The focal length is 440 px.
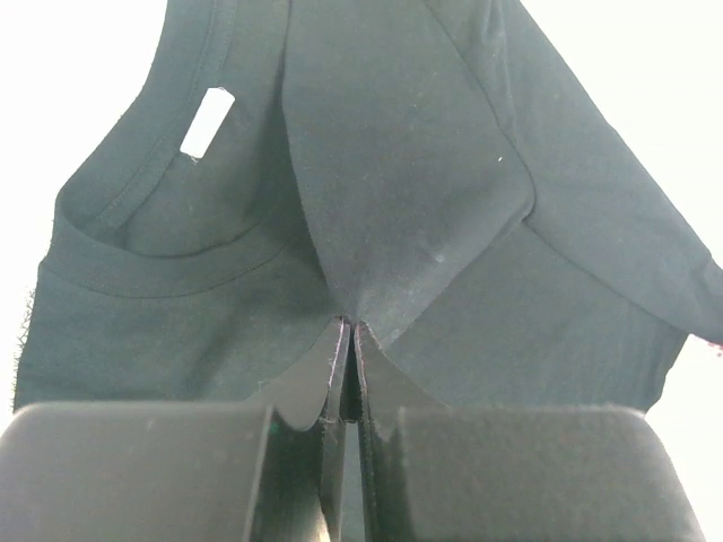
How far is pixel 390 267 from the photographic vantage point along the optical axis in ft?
0.957

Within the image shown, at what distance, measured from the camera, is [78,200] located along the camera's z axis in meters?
0.187

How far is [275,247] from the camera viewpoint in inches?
9.47

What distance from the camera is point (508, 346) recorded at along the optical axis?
1.312 feet

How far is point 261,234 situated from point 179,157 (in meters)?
0.055

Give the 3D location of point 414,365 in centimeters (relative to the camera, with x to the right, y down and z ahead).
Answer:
(4.7, 6.9, 33.7)

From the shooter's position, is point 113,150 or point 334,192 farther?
point 334,192

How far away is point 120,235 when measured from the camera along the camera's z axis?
0.199 m

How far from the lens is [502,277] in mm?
368

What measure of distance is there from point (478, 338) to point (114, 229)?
0.286m

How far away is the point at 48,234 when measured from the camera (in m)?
0.185

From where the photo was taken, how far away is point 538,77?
0.312 meters

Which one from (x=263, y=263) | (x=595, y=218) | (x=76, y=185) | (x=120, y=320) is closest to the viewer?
(x=76, y=185)

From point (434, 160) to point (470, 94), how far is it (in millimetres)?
51

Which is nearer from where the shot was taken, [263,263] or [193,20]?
[193,20]

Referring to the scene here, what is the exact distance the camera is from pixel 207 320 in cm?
23.3

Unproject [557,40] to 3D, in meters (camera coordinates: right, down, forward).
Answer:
(0.142, -0.163, 0.304)

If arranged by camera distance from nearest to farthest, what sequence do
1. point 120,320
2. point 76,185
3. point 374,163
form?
point 76,185
point 120,320
point 374,163

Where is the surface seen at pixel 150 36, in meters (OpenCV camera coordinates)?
(-0.084, -0.099, 0.182)

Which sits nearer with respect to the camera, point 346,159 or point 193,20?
point 193,20

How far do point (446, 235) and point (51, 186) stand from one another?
0.231 meters

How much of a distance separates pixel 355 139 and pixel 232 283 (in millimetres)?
109

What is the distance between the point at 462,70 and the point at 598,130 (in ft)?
0.484
